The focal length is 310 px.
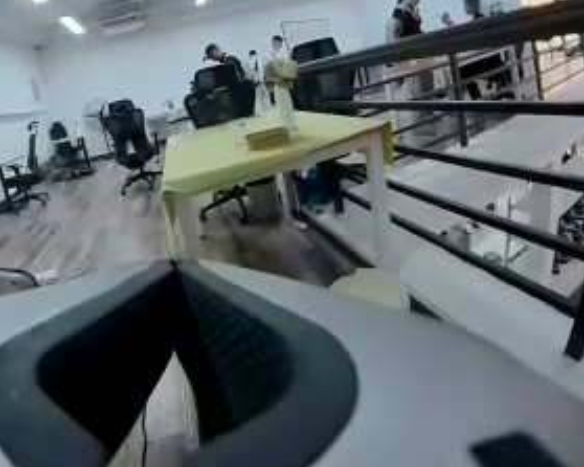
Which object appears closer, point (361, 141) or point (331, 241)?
point (361, 141)

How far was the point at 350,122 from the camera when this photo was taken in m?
1.219

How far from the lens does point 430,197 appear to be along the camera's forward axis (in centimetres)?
126.0

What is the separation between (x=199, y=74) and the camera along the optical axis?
1.839 meters

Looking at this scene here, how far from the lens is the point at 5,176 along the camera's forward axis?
349.4 cm

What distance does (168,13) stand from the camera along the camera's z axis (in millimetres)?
4124

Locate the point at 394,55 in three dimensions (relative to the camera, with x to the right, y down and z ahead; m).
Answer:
(0.400, -0.585, 1.041)

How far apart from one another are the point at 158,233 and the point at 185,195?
158.2 centimetres

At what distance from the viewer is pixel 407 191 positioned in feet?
4.480

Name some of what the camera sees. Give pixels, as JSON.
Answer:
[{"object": "bin", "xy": [375, 294]}]

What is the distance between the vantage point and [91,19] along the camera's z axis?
11.987ft

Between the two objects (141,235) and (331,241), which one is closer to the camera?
(331,241)

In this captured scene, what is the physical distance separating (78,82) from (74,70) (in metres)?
0.254

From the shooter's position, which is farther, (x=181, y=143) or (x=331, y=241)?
(x=331, y=241)

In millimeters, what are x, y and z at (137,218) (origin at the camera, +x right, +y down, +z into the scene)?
(-1388, -69, 2735)

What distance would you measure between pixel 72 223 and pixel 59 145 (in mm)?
2866

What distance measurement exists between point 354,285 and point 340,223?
0.978 metres

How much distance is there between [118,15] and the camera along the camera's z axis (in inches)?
150.03
